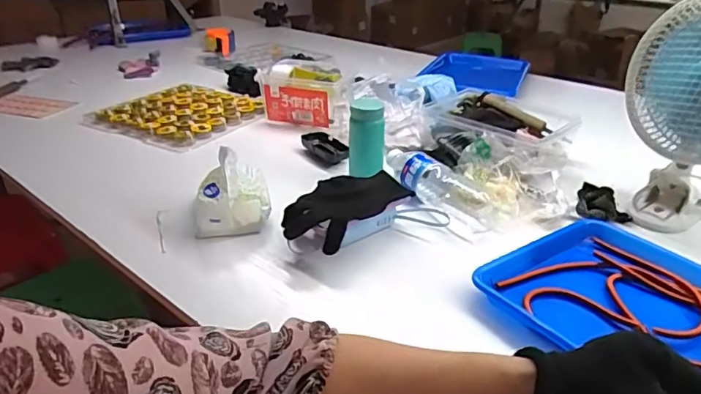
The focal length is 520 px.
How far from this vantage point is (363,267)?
0.67 m

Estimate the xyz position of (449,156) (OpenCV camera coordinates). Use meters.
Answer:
(0.171, -0.070, 0.894)

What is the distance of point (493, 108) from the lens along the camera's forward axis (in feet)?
3.28

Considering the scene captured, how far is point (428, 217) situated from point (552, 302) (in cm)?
20.6

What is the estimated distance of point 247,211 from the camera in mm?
712

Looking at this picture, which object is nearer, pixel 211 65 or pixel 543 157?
pixel 543 157

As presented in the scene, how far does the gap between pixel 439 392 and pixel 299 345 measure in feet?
0.33

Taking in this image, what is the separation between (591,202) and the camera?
75.8 cm

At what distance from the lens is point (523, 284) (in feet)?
2.05

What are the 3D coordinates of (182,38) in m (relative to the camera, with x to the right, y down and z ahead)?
(-0.595, -0.561, 1.837)

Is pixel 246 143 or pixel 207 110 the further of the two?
pixel 207 110

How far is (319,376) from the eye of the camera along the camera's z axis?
0.33m

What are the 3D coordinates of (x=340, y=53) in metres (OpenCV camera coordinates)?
(-0.033, -0.478, 1.725)

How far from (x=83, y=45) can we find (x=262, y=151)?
1023mm

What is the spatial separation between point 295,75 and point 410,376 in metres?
0.83

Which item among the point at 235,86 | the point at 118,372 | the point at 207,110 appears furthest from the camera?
the point at 235,86

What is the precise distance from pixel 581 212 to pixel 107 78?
1.24 meters

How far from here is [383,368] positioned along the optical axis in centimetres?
34.7

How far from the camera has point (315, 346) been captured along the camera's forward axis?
341 mm

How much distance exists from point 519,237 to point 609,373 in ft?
1.33

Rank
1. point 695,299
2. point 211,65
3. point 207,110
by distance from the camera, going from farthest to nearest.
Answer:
point 211,65, point 207,110, point 695,299

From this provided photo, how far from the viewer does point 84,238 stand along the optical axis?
0.70 meters
